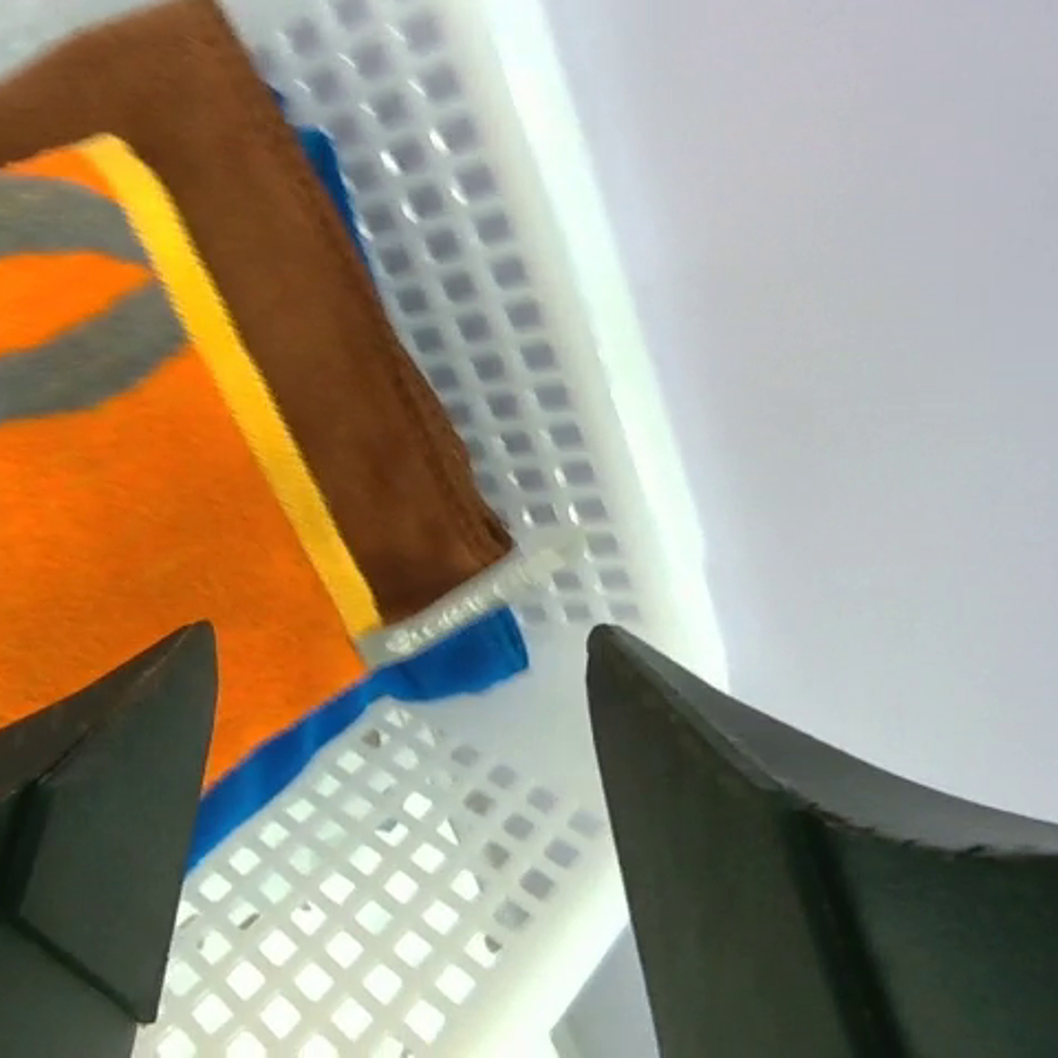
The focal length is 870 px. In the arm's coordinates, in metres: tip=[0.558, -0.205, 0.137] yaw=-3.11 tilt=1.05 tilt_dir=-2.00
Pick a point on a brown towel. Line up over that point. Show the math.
Brown towel: at (281, 285)
Spot straight below the gripper: (248, 626)
Gap right in the picture ≈ 0.001 m
Gap up in the picture ≈ 0.074 m
Picture right, in the arm's axes = (cos(yaw), sin(yaw)) = (cos(-3.11), sin(-3.11)) = (-1.000, -0.032)
Picture up, in the arm's axes = (-sin(yaw), cos(yaw)) = (0.032, -1.000)
Move = gap right · picture right + gap up · picture up = 0.001 · (-1.000, -0.032) + 0.074 · (0.032, -1.000) = (0.001, -0.074) m
Target = tip + move = (0.558, -0.205) + (0.001, -0.074) = (0.559, -0.279) m
Length of the move = √(0.001² + (-0.074)²) = 0.074 m
Lined up to begin with (within 0.02 m)? 0.074 ≥ 0.02, so no
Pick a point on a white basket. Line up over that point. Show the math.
White basket: at (457, 199)
Spot straight below the gripper: (248, 626)
Gap right in the picture ≈ 0.035 m
Gap up in the picture ≈ 0.095 m
Picture right, in the arm's axes = (cos(yaw), sin(yaw)) = (cos(-3.11), sin(-3.11)) = (-1.000, -0.032)
Picture up, in the arm's axes = (-sin(yaw), cos(yaw)) = (0.032, -1.000)
Move = gap right · picture right + gap up · picture up = 0.035 · (-1.000, -0.032) + 0.095 · (0.032, -1.000) = (-0.032, -0.096) m
Target = tip + move = (0.558, -0.205) + (-0.032, -0.096) = (0.526, -0.301) m
Length of the move = √((-0.032)² + (-0.096)²) = 0.101 m
Lined up to begin with (within 0.02 m)? 0.101 ≥ 0.02, so no
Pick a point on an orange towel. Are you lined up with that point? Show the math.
Orange towel: at (16, 508)
Spot straight below the gripper: (248, 626)
Gap right in the picture ≈ -0.048 m
Gap up in the picture ≈ 0.026 m
Picture right, in the arm's axes = (cos(yaw), sin(yaw)) = (cos(-3.11), sin(-3.11)) = (-1.000, -0.032)
Picture up, in the arm's axes = (-sin(yaw), cos(yaw)) = (0.032, -1.000)
Move = gap right · picture right + gap up · picture up = -0.048 · (-1.000, -0.032) + 0.026 · (0.032, -1.000) = (0.049, -0.024) m
Target = tip + move = (0.558, -0.205) + (0.049, -0.024) = (0.607, -0.229) m
Length of the move = √(0.049² + (-0.024)²) = 0.055 m
Lined up (within 0.02 m)? 0.055 ≥ 0.02, so no
